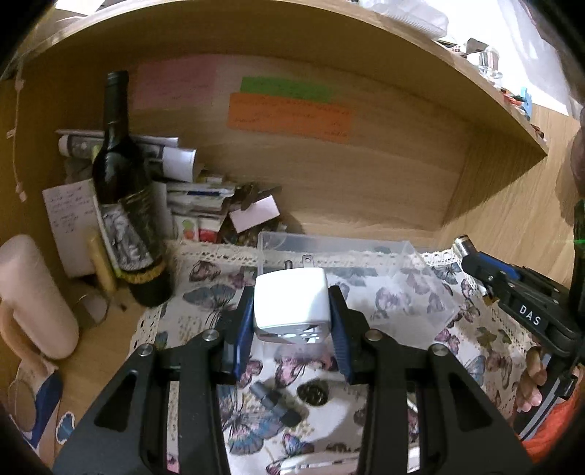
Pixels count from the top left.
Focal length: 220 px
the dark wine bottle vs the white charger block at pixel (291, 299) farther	dark wine bottle
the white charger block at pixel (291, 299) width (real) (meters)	0.035
